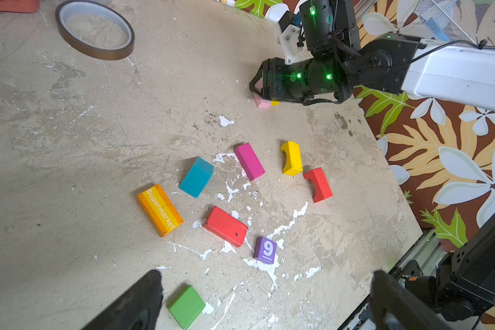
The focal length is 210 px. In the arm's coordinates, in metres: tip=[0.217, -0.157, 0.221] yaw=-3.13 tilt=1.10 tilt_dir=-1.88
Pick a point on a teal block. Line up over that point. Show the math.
Teal block: pixel (197, 178)
Spot straight below the gripper: (169, 296)
Offset right in the image ≈ 0.005 m
Offset up in the image ≈ 0.135 m
Image right, in the arm's axes = (cos(yaw), sin(yaw)) = (cos(-3.13), sin(-3.13)) = (-1.000, -0.012)
Image up, in the arm's axes = (-sin(yaw), cos(yaw)) = (0.012, -1.000)
Move = offset right · image right + offset up · image up = 0.005 · (-1.000, -0.012) + 0.135 · (0.012, -1.000) = (-0.003, -0.135) m
New position = tip + move = (0.217, -0.157) + (-0.003, -0.135) = (0.214, -0.292) m
Length of the move = √((-0.003)² + (-0.135)²) = 0.135 m
Lined up before moving (within 0.02 m)? 0.135 ≥ 0.02, so no
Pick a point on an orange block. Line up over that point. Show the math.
Orange block: pixel (153, 200)
Spot straight below the gripper: (169, 296)
Offset right in the image ≈ -0.043 m
Offset up in the image ≈ 0.096 m
Image right, in the arm's axes = (cos(yaw), sin(yaw)) = (cos(-3.13), sin(-3.13)) = (-1.000, -0.012)
Image up, in the arm's axes = (-sin(yaw), cos(yaw)) = (0.012, -1.000)
Move = offset right · image right + offset up · image up = -0.043 · (-1.000, -0.012) + 0.096 · (0.012, -1.000) = (0.044, -0.095) m
New position = tip + move = (0.217, -0.157) + (0.044, -0.095) = (0.261, -0.252) m
Length of the move = √(0.044² + (-0.095)²) = 0.105 m
Lined up before moving (within 0.02 m)? 0.105 ≥ 0.02, so no
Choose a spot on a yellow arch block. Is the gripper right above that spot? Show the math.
Yellow arch block: pixel (293, 167)
Spot straight below the gripper: (169, 296)
Offset right in the image ≈ 0.175 m
Offset up in the image ≈ 0.197 m
Image right, in the arm's axes = (cos(yaw), sin(yaw)) = (cos(-3.13), sin(-3.13)) = (-1.000, -0.012)
Image up, in the arm's axes = (-sin(yaw), cos(yaw)) = (0.012, -1.000)
Move = offset right · image right + offset up · image up = 0.175 · (-1.000, -0.012) + 0.197 · (0.012, -1.000) = (-0.173, -0.199) m
New position = tip + move = (0.217, -0.157) + (-0.173, -0.199) = (0.044, -0.356) m
Length of the move = √((-0.173)² + (-0.199)²) = 0.264 m
Lined up (within 0.02 m)? 0.264 ≥ 0.02, so no
